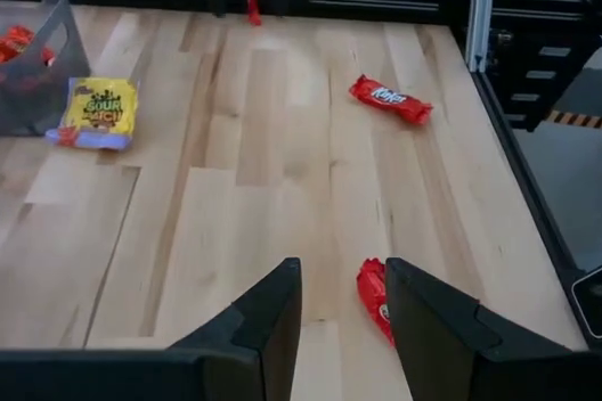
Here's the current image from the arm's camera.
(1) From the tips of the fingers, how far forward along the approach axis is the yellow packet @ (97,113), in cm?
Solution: 26.8 centimetres.
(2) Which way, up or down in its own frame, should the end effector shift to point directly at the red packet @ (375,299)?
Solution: Down.
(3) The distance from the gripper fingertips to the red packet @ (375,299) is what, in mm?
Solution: 164 millimetres.
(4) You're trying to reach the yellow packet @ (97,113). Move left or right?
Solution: Left.
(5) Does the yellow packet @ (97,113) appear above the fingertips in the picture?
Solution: Yes.
